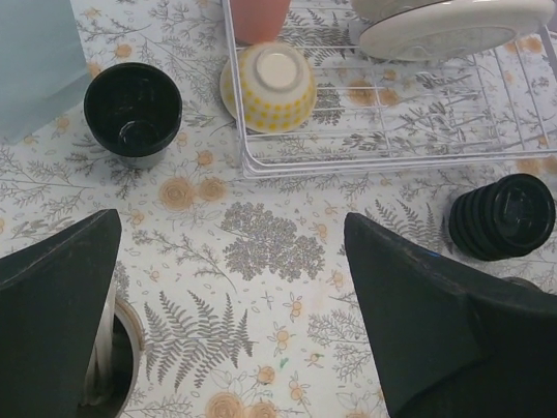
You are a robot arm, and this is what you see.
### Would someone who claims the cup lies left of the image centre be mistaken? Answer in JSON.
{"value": "no"}

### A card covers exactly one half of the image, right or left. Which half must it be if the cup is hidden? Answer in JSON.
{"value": "left"}

